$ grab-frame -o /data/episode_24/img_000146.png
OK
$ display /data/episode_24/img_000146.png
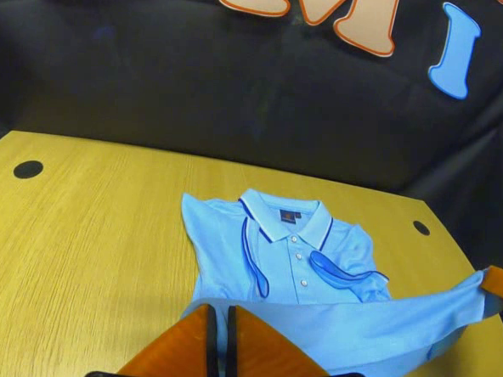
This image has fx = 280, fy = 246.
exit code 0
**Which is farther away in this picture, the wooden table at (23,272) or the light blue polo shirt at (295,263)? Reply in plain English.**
The more distant is the light blue polo shirt.

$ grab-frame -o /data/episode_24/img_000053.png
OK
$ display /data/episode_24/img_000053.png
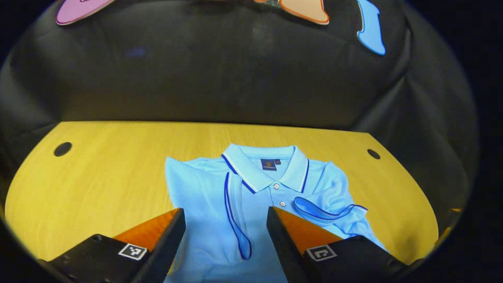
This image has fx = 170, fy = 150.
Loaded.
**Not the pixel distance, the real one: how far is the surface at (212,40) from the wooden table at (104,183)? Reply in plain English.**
Somewhere around 326mm.

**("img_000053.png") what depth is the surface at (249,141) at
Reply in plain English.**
It's 341mm away.

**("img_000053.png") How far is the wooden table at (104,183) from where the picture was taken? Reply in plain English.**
167mm.

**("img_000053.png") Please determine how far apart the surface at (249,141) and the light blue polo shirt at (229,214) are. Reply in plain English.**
My estimate is 189mm.

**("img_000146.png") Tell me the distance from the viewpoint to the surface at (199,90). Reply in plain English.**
Somewhere near 411mm.

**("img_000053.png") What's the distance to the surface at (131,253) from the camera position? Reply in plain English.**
The camera is 50mm from the surface at (131,253).

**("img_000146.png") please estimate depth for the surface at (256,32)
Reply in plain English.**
It's about 354mm away.

